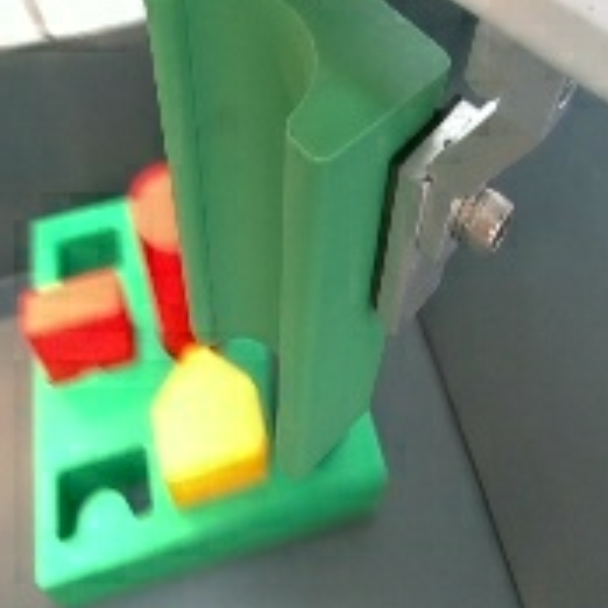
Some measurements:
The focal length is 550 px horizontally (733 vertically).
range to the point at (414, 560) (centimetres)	39.6
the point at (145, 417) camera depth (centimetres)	38.0
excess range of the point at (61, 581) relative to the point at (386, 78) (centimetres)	22.0
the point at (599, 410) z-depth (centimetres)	36.7
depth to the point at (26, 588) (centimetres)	37.4
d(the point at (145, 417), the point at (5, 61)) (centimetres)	22.9
